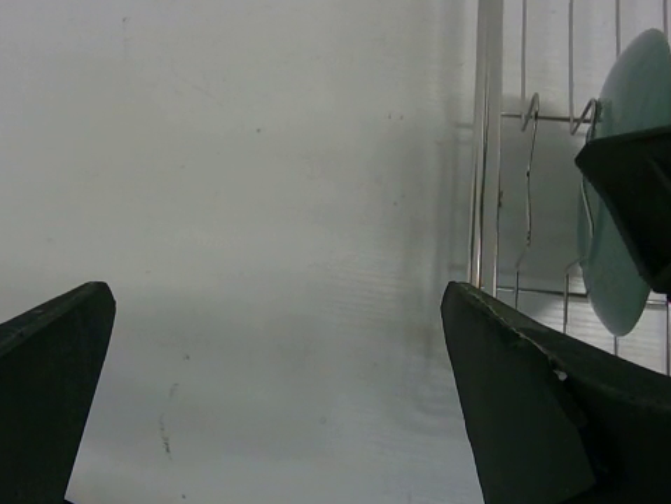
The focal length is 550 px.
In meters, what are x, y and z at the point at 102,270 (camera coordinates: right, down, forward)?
(-0.147, 0.012, 0.337)

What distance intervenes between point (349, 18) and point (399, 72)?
5.0 centimetres

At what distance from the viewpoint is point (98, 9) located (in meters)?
0.357

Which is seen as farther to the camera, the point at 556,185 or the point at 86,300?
the point at 556,185

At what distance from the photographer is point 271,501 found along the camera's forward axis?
0.327 metres

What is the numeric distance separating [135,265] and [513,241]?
23.8 centimetres

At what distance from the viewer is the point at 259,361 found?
0.336 meters

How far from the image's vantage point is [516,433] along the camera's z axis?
104mm

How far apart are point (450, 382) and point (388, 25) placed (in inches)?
9.23

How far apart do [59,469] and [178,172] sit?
0.839ft

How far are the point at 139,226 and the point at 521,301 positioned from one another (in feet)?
0.801

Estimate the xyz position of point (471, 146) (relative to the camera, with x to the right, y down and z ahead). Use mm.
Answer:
(87, -68, 357)

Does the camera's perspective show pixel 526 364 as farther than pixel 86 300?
No

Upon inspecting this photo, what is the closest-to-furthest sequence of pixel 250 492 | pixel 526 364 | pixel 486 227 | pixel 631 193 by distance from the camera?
pixel 526 364 → pixel 631 193 → pixel 250 492 → pixel 486 227

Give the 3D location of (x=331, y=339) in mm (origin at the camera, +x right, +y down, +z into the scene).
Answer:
(-3, 54, 339)

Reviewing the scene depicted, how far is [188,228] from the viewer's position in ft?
1.125

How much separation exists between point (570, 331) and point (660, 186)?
0.168m

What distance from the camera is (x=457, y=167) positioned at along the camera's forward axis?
35.5 cm

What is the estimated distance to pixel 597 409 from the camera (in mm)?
76

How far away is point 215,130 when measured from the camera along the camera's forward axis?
1.151 feet

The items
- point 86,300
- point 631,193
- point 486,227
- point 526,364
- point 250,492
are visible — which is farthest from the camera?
point 486,227

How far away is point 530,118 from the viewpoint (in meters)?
0.360

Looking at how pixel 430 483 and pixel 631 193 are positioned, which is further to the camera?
pixel 430 483
